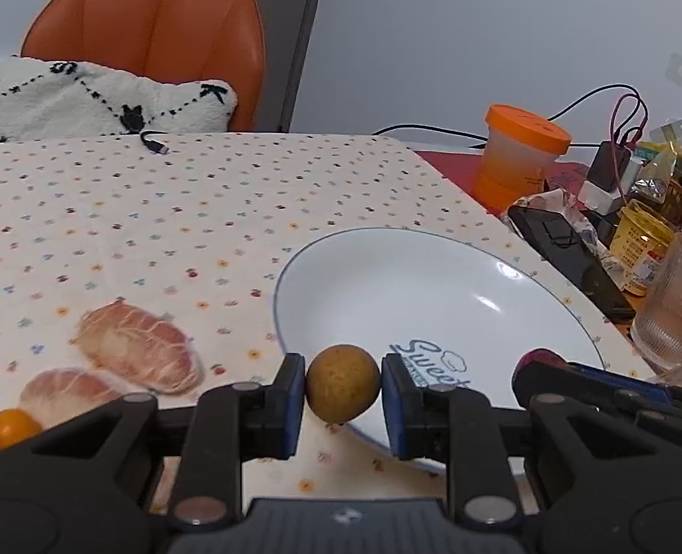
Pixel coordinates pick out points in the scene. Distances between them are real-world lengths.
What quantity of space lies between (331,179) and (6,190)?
1.018 ft

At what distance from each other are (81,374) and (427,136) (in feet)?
4.000

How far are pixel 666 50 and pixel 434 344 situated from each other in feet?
2.636

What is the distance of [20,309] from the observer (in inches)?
9.93

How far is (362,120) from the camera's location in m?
1.526

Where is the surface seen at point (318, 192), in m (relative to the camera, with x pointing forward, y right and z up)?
(0.460, -0.021, 0.079)

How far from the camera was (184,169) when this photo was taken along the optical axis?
443mm

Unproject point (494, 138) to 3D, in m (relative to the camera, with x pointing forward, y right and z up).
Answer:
(0.520, 0.172, 0.154)

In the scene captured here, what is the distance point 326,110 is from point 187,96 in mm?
990

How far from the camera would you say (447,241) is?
36.0 cm

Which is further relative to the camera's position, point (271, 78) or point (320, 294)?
point (271, 78)

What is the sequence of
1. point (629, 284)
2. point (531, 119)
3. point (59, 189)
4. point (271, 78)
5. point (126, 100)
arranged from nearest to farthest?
point (59, 189), point (629, 284), point (531, 119), point (126, 100), point (271, 78)

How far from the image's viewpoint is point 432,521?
0.059 meters

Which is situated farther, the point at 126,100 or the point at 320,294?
the point at 126,100

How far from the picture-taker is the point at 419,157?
23.66 inches

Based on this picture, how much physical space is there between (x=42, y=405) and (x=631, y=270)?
1.656ft

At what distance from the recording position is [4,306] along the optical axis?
25.0cm

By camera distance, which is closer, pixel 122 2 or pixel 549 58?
pixel 122 2

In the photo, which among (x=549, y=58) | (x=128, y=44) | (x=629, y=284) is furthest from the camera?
(x=549, y=58)

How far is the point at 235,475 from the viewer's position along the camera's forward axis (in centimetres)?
7.2

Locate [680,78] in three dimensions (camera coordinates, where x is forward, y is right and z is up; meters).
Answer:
(0.688, 0.616, 0.349)

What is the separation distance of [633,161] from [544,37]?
0.444m

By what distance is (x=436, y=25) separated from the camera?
46.93 inches
